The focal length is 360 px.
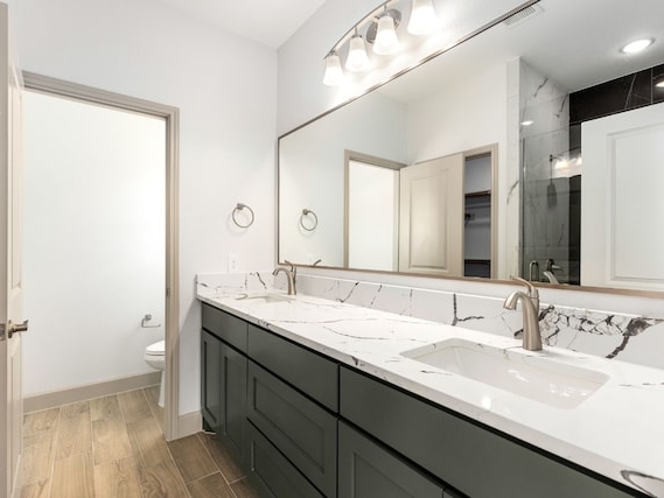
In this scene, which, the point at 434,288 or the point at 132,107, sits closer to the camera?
the point at 434,288

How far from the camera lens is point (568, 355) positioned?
0.98 meters

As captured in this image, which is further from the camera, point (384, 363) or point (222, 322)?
point (222, 322)

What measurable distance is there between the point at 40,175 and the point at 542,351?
303 centimetres

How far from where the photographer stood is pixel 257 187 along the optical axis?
2376 millimetres

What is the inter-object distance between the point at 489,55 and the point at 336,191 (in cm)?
98

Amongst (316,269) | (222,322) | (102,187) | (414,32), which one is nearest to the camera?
(414,32)

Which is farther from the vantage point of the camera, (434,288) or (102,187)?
(102,187)

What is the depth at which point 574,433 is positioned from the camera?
22.4 inches

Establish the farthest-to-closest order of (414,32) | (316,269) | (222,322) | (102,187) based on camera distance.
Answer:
(102,187) → (316,269) → (222,322) → (414,32)

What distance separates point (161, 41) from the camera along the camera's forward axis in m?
2.02

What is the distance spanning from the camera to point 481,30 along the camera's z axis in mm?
1260

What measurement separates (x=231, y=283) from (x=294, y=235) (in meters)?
0.50

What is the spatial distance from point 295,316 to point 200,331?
948 millimetres

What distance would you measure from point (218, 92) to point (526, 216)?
192cm

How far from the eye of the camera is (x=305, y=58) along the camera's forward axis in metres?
2.19

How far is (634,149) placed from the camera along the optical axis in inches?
36.3

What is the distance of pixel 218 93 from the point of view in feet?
7.28

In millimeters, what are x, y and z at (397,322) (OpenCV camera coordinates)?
(258, 291, 1402)

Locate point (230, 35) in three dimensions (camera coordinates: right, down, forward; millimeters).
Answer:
(-644, -1354, 2255)

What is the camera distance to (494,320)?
47.5 inches

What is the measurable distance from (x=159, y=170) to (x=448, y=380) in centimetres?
284

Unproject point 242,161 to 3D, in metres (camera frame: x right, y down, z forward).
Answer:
(-0.58, -0.57, 2.31)
